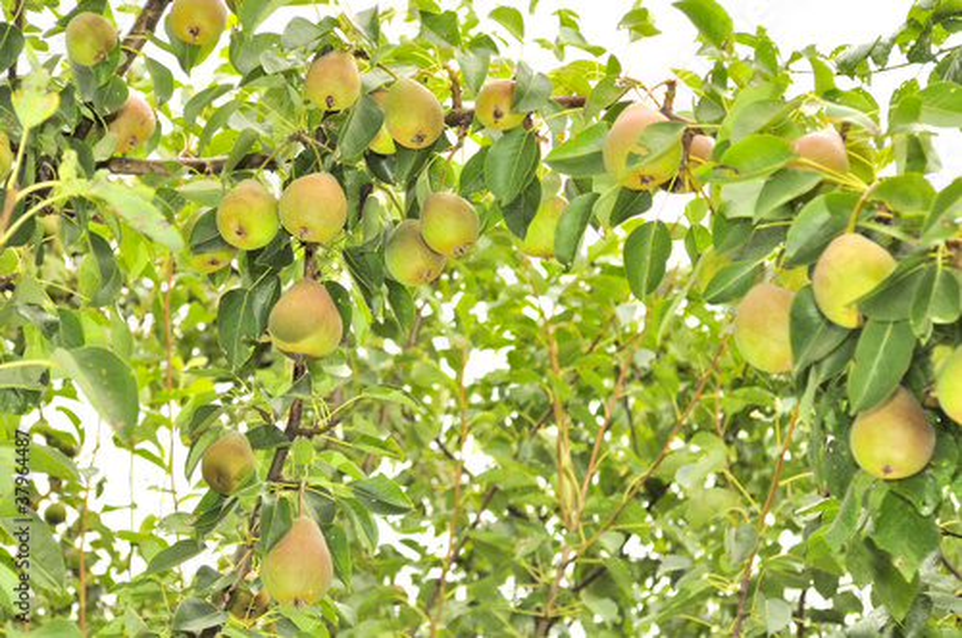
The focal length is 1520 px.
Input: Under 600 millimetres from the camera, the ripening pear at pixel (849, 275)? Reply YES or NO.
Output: NO
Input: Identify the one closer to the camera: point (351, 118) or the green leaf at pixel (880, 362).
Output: The green leaf at pixel (880, 362)
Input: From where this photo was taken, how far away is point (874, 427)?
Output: About 118.1 centimetres
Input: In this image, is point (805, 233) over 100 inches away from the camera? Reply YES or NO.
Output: NO
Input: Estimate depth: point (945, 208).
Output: About 107.4 centimetres
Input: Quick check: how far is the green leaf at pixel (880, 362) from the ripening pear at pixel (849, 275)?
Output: About 6.9 centimetres
